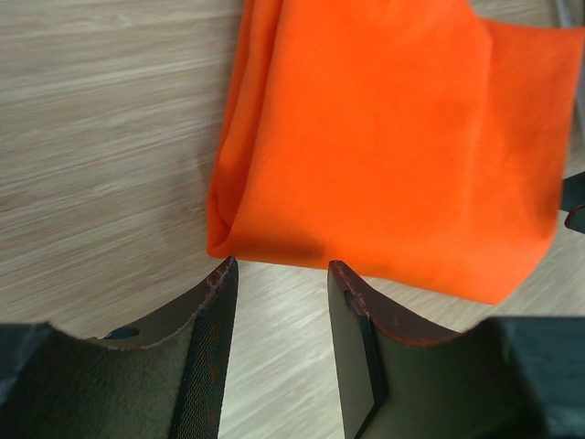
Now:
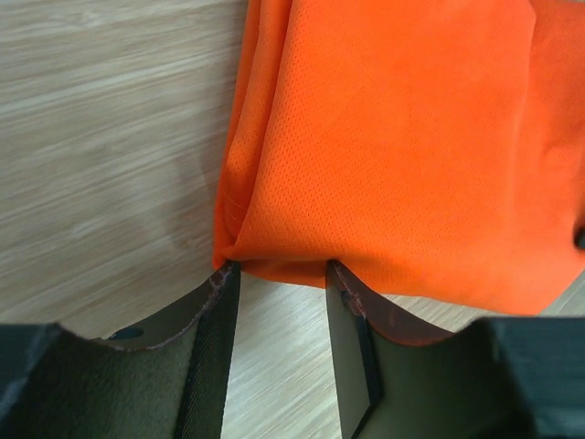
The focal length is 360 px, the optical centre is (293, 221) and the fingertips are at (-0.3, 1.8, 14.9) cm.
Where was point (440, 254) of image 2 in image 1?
[405, 243]
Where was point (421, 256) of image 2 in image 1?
[389, 244]
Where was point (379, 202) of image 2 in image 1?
[352, 196]
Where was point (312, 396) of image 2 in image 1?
[288, 357]
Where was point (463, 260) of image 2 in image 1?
[426, 248]
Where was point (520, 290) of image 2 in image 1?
[479, 276]
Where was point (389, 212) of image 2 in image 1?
[361, 205]
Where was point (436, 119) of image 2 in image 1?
[401, 126]
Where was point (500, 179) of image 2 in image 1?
[460, 178]
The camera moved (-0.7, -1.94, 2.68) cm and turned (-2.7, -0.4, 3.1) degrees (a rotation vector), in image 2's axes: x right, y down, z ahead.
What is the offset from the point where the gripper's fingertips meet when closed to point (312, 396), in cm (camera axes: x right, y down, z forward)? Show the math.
Match in image 1: (288, 357)
Lens distortion: small
Without the rotation = (288, 357) rotated by (2.7, 0.4, -3.1) degrees = (297, 338)
Parallax in y = 338 - 396 = -58 px
Pixels from centre = 338 - 221 = 117 px
Depth = (focal length * move down - pixels from centre * move ahead) / parallax = (360 * (-1.94) - 117 * 2.68) / (-58) = (-698.4 - 313.56) / (-58) = -1011.96 / (-58) = 17.4 cm
Right of the camera = (x - centre x) * depth / focal length = (312 - 293) * 17.4 / 360 = 0.9 cm
Down from the camera = (y - centre y) * depth / focal length = (396 - 221) * 17.4 / 360 = 8.5 cm
Offset = (right, down, depth) - fingertips = (0.9, 8.5, 17.4) - (-0.3, 1.8, 14.9) = (1.2, 6.7, 2.5) cm
Would closing now pinch that exact spot? no
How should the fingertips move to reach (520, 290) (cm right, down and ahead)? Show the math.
Match in image 1: (479, 276)
Lens distortion: small
Without the rotation = (479, 276) rotated by (2.7, 0.4, -3.1) degrees = (483, 249)
Parallax in y = 249 - 290 = -41 px
Pixels from centre = 249 - 221 = 28 px
Depth = (focal length * move down - pixels from centre * move ahead) / parallax = (360 * (-1.94) - 28 * 2.68) / (-41) = (-698.4 - 75.04) / (-41) = -773.44 / (-41) = 18.9 cm
Right of the camera: about 12.1 cm
Down from the camera: about 3.7 cm
Offset = (right, down, depth) - fingertips = (12.1, 3.7, 18.9) - (-0.3, 1.8, 14.9) = (12.4, 1.9, 4.0) cm
Would closing now pinch that exact spot? no
